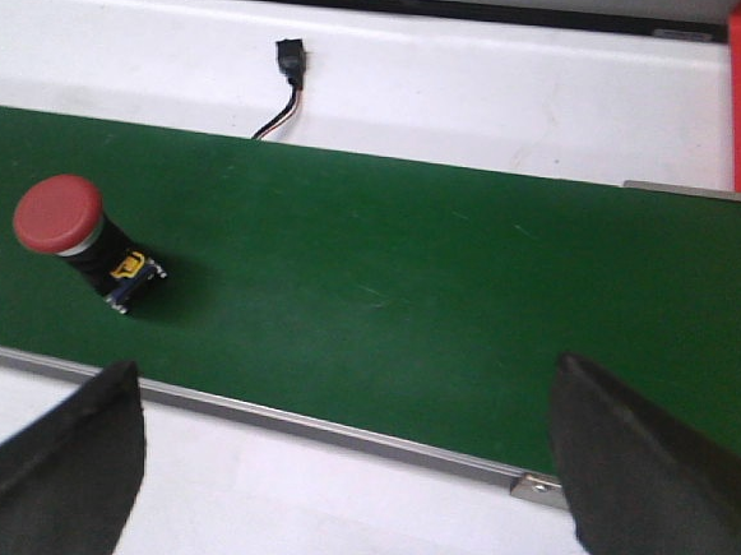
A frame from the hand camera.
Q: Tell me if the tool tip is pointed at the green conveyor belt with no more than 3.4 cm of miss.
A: No.
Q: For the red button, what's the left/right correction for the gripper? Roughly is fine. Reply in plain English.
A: The left/right gap between the gripper fingers and the red button measures 12 cm to the left.
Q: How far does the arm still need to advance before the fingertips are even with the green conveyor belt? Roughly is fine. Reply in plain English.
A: The approach depth from the fingertips to the green conveyor belt is about 18 cm.
